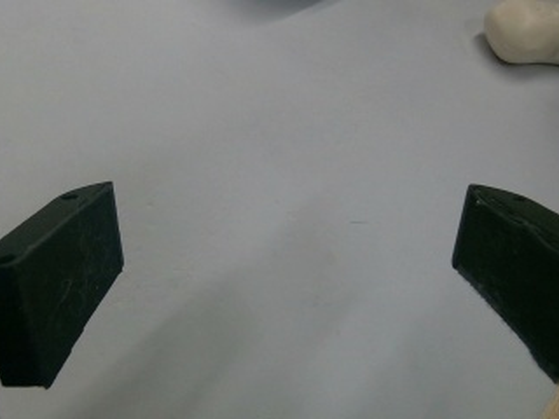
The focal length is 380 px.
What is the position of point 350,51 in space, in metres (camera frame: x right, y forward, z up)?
(0.045, 0.245, 0.101)

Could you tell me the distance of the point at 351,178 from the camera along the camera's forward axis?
18.9 centimetres

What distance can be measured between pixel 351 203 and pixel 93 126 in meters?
0.13

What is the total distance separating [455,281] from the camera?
0.550 ft

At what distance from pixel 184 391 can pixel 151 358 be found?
16 mm

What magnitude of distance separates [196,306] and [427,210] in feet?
0.39

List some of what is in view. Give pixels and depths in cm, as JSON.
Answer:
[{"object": "soap bar", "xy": [558, 32], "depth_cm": 24.5}]

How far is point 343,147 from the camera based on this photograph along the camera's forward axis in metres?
0.20

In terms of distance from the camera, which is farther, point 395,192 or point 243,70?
point 243,70

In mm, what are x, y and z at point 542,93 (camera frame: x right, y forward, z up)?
(173, 256, 77)

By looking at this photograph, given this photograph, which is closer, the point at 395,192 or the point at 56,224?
the point at 56,224

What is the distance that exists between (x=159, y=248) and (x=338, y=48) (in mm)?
174

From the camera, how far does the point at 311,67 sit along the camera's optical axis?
0.753ft

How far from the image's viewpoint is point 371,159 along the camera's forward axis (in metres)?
0.20

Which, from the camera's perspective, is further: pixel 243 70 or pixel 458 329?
pixel 243 70

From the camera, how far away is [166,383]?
0.411 feet

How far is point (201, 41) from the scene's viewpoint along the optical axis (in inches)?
8.86

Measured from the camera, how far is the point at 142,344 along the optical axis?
0.428ft
